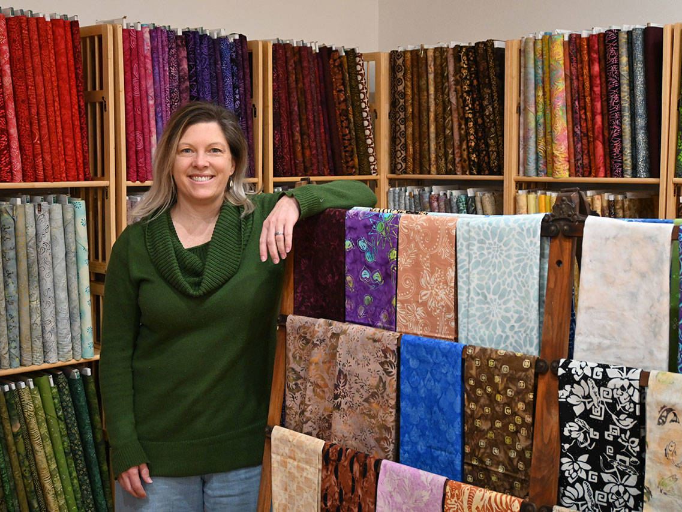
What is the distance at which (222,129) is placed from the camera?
1.82 meters

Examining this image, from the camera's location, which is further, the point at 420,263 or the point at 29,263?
the point at 29,263

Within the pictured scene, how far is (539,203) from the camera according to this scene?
318cm

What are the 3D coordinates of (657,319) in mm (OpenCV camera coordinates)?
(466, 93, 1183)

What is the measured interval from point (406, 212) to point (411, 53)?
2.24 meters

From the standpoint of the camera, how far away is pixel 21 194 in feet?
9.55

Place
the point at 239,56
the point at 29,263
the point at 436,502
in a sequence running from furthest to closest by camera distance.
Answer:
the point at 239,56, the point at 29,263, the point at 436,502

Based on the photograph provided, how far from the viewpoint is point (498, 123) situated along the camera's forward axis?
3.33 m

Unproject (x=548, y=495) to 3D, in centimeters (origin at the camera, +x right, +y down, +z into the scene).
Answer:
(33, 38, 126)

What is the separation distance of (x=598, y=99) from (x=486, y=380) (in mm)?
1980

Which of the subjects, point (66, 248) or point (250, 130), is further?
point (250, 130)

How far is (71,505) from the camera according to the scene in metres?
2.78

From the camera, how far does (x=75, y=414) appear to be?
2.83 m

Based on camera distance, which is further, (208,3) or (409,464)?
(208,3)

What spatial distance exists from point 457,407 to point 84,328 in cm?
180

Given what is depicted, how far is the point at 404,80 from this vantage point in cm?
361

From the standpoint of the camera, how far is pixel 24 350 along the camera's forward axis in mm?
2682

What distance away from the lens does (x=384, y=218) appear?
1.50 metres

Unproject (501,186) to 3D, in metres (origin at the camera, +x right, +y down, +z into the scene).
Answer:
(0.72, -0.31, 3.58)

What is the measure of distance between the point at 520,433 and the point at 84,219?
1935 millimetres

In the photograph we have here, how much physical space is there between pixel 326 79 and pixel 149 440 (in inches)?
83.8

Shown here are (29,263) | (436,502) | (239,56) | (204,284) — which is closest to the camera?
(436,502)

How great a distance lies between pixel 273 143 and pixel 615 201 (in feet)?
4.51
